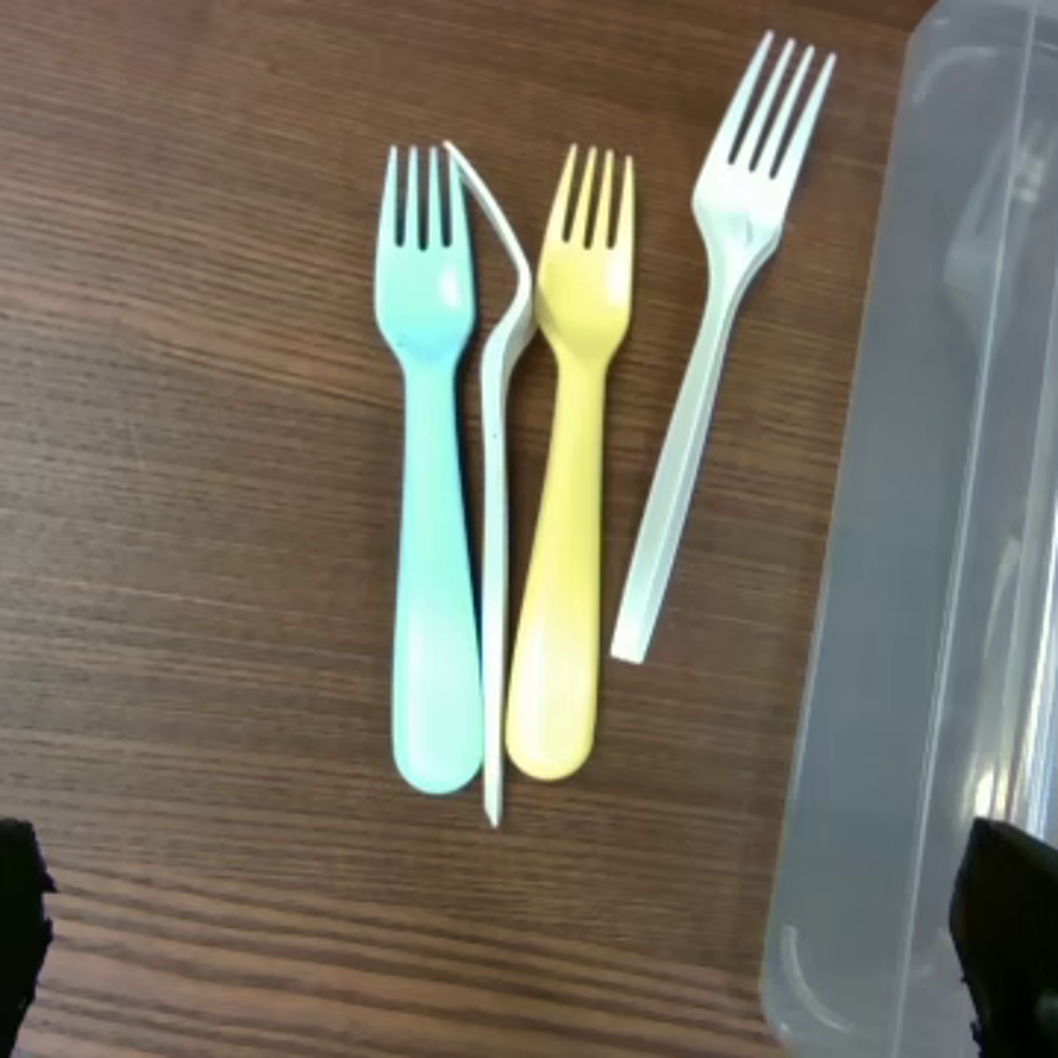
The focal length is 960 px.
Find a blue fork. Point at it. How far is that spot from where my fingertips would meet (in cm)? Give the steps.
Where the fingertips would meet: pixel (493, 869), depth ≈ 9.5 cm
Blue fork: pixel (427, 277), depth ≈ 24.0 cm
Ahead = object depth − fingertip depth = 24.0 − 9.5 = 14.5 cm
Right of the fingertips ≈ -1.8 cm
Down from the fingertips ≈ -9.8 cm
Total distance = √(ahead² + right² + down²) = √(14.5² + (-1.8)² + (-9.8)²) = 17.6 cm
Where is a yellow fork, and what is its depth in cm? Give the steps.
Pixel: (583, 274)
Opposite edges: (550, 778), (593, 151)
Size in the image = √((593 − 550)² + (778 − 151)²) = 628 px
Physical size ≈ 16.5 cm
Distance = focal length × physical size / size in the image = 960 × 16.5 / 628 = 25.2 cm
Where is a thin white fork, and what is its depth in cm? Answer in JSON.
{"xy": [747, 177], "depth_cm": 26.0}
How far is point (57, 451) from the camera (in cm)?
22.7
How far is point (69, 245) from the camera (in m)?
0.234
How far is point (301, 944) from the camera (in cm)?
22.4
